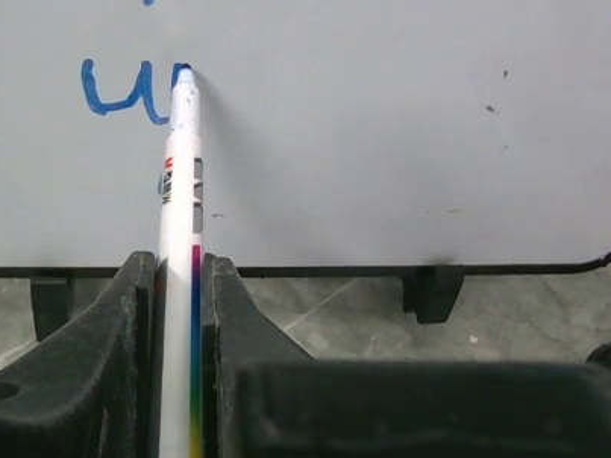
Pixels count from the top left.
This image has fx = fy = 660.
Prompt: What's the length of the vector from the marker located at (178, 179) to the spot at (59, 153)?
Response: 2.9 inches

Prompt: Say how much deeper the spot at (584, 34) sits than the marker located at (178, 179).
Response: 2.5 inches

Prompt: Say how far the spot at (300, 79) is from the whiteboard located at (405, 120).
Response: 1.6 inches

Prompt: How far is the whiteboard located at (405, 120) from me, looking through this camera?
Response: 8.9 inches

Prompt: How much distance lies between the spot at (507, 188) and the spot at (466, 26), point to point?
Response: 2.9 inches

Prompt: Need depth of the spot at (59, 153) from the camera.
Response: 8.1 inches

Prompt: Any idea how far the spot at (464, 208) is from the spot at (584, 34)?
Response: 2.9 inches

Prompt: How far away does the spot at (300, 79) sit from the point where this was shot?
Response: 8.1 inches

